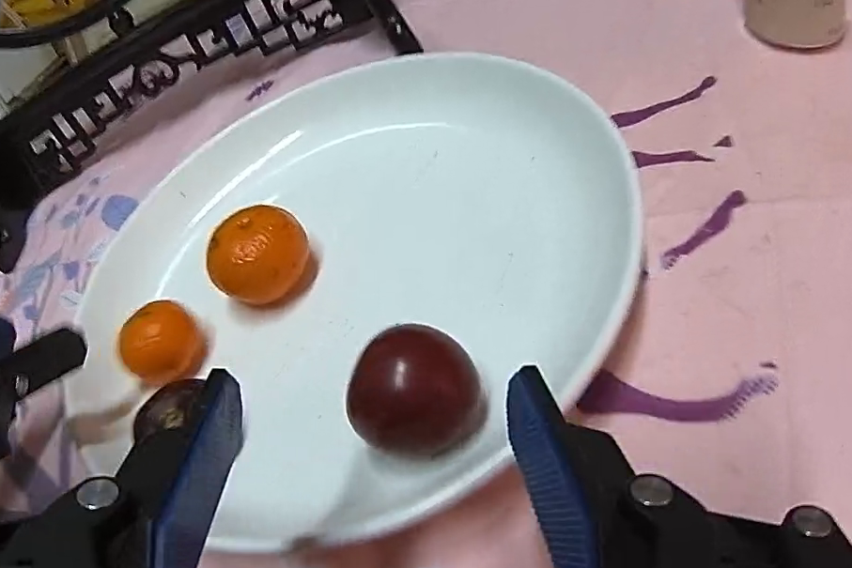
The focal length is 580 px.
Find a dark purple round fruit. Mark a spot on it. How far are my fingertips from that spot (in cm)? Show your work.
Where the fingertips would meet: at (382, 394), depth ≈ 12.9 cm
Dark purple round fruit: at (414, 398), depth ≈ 15.8 cm
Forward = object depth - fingertip depth = 15.8 - 12.9 = 2.9 cm
Right of the fingertips ≈ 0.9 cm
Down from the fingertips ≈ 0.9 cm
Total distance = sqrt(forward^2 + right^2 + down^2) = sqrt(2.9^2 + 0.9^2 + 0.9^2) = 3.2 cm
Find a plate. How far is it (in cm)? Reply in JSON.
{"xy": [467, 194], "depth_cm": 25.3}
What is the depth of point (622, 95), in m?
0.266
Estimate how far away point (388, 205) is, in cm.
27.0
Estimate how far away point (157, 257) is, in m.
0.296
